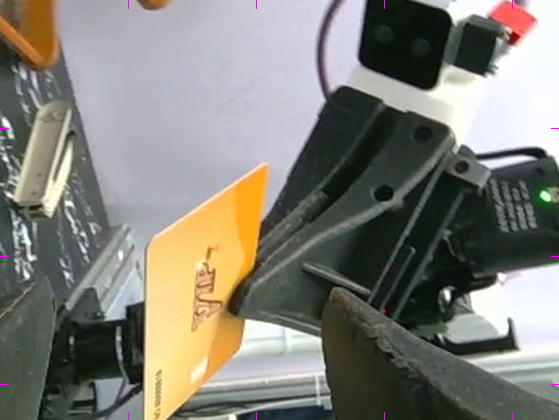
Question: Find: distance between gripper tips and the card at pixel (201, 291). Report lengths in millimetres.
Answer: 47

